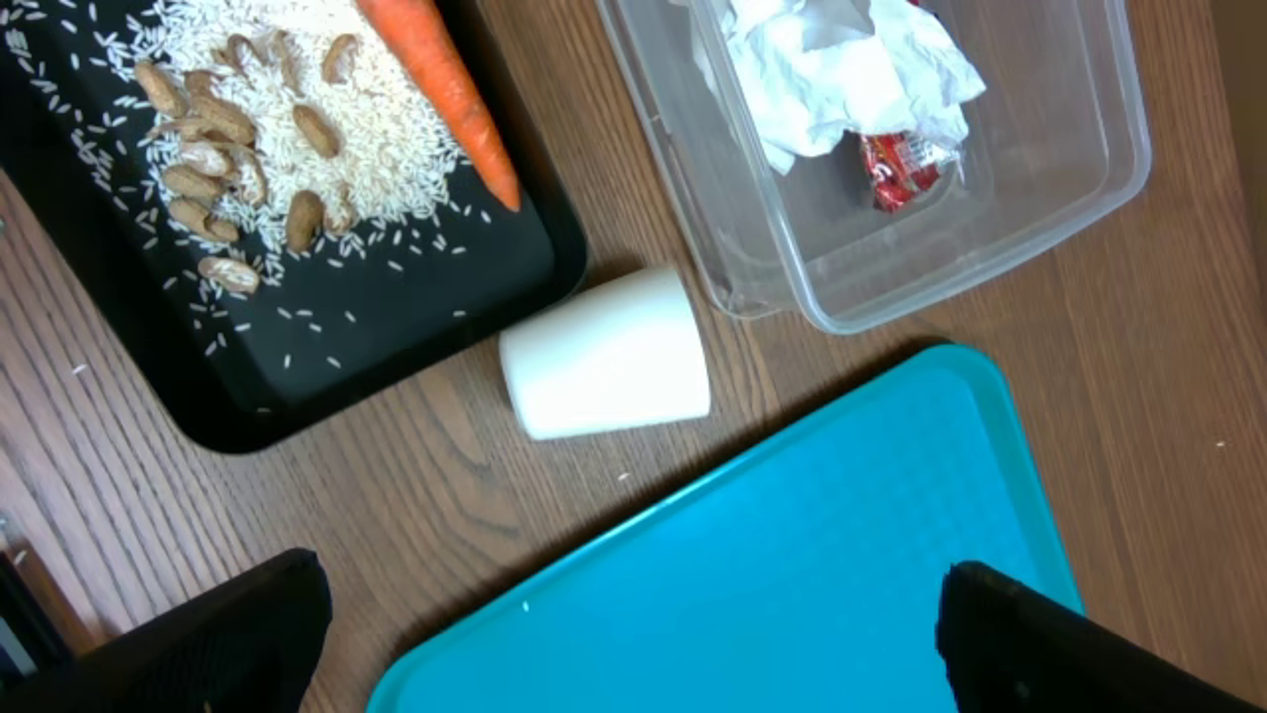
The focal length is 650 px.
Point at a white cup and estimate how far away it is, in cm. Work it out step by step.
Position in the image: (604, 367)
Opposite edges: (503, 371), (698, 339)
Size in the image = √((698 - 503)² + (371 - 339)²) = 198 px
True size ≈ 8.6 cm
Depth = focal length · true size / size in the image = 650 · 8.6 / 198 = 28.2 cm
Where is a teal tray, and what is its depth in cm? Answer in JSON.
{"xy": [745, 603], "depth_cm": 38.1}
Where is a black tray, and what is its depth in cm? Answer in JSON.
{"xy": [240, 399], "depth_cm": 29.8}
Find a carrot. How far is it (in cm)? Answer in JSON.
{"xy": [428, 46], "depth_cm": 27.6}
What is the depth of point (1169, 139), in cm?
42.5
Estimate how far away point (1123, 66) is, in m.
0.283
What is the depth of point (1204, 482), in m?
0.471
